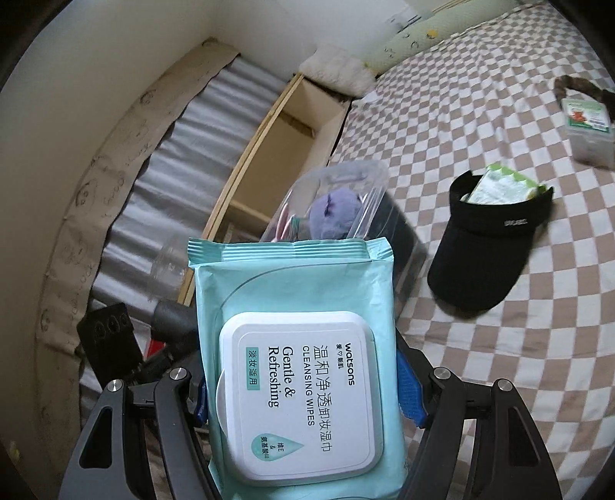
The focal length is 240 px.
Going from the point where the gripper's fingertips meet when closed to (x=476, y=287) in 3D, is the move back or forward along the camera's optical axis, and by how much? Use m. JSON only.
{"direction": "forward", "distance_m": 0.134}

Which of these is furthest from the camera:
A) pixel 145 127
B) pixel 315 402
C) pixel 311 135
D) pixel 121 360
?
pixel 311 135

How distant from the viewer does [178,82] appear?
0.797 meters

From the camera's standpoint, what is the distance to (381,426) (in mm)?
77

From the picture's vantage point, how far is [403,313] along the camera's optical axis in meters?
0.386

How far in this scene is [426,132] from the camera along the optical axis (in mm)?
505

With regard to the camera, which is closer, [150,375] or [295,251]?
[295,251]

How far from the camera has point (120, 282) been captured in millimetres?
719

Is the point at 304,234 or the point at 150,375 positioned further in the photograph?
the point at 304,234

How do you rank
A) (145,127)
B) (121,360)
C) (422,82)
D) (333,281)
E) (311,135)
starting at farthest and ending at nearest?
(311,135), (145,127), (422,82), (121,360), (333,281)

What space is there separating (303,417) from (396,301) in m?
0.343

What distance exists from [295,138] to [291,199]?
0.802 m

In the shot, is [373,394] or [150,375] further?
[150,375]

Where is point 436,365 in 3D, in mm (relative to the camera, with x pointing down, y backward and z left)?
(149, -290, -185)

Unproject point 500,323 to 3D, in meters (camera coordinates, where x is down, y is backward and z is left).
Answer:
(0.079, -0.235, -0.255)

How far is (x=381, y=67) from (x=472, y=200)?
97.6 cm

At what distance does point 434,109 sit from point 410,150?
0.168m

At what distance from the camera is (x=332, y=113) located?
99.2 centimetres

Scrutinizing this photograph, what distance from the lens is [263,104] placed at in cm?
105.3

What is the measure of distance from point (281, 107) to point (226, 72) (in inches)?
23.54

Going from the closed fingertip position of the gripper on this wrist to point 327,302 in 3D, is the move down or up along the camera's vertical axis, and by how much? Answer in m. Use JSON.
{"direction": "up", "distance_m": 0.021}

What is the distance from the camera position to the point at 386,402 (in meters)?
0.082

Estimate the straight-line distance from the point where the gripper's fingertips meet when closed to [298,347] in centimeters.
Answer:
4.3

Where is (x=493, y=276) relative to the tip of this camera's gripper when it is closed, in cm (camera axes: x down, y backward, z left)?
(-2.1, -11.8, -24.5)

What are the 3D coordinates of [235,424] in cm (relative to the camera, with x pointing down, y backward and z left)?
(5.6, -6.7, 2.6)

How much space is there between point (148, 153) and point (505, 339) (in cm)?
123.7

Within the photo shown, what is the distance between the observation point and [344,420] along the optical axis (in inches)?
2.95
